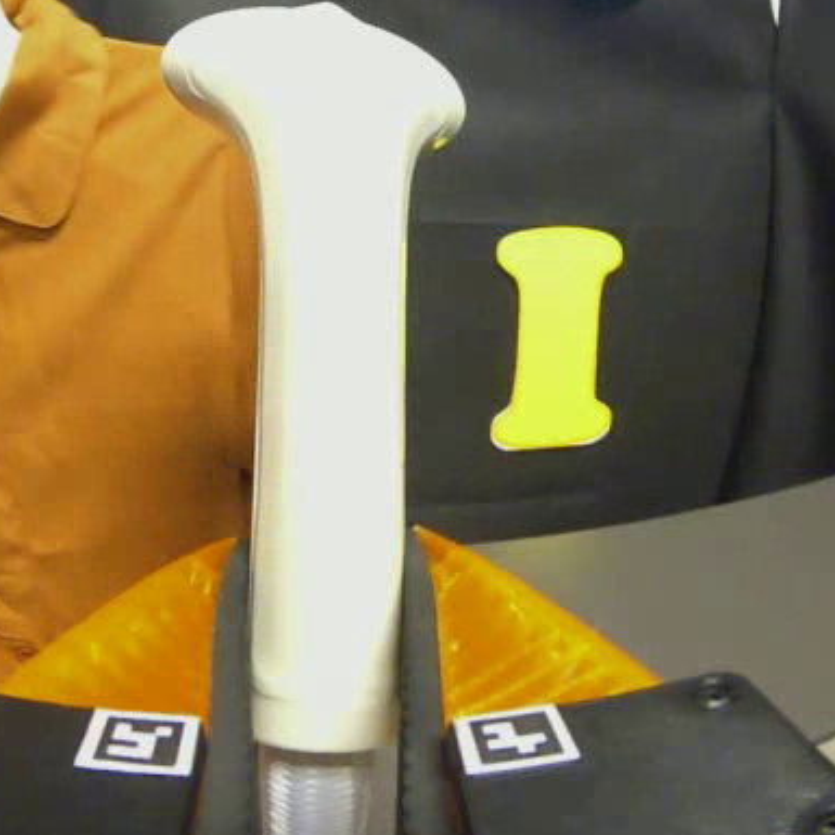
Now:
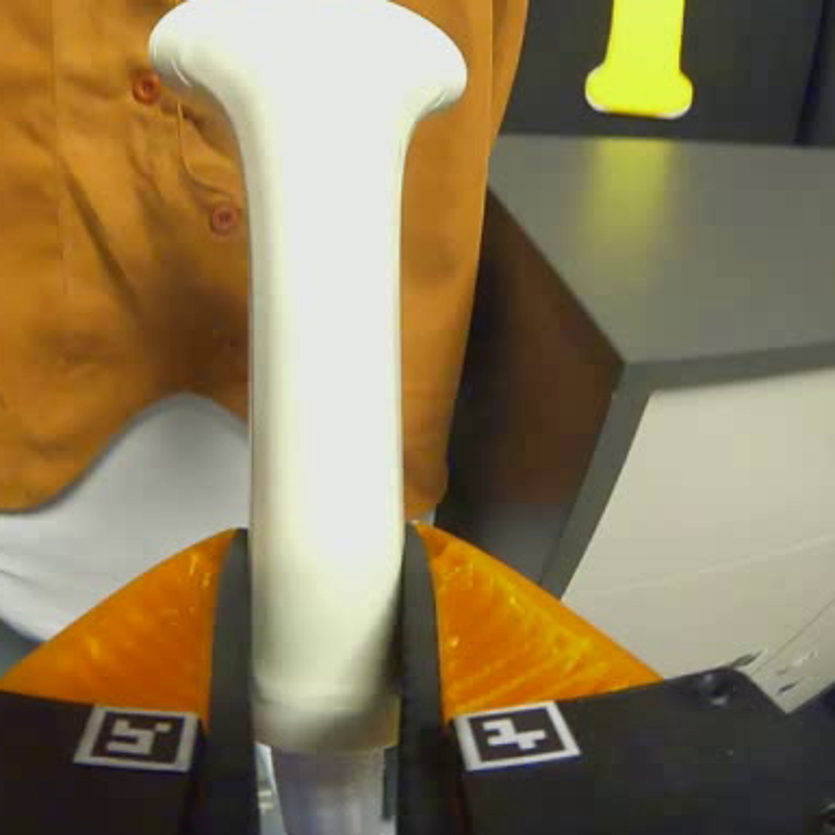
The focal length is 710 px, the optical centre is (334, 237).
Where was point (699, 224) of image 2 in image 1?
hidden
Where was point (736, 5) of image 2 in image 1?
[659, 315]
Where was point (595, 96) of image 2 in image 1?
[501, 438]
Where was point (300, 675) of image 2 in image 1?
moved
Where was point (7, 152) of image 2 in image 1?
out of view
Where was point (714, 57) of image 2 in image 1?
[635, 378]
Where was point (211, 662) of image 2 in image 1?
on the gripper
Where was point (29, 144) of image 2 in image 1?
out of view
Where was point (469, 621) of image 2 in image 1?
on the gripper
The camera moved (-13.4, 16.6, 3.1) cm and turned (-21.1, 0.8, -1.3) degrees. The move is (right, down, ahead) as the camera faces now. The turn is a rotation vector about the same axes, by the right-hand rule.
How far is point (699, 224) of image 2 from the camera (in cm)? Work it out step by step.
Match in image 1: hidden, so can't triangulate
Depth ≈ 32.9 cm
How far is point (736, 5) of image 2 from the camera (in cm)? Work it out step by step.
Match in image 1: (659, 315)
Lens distortion: too large to triangulate
Depth ≈ 78.5 cm
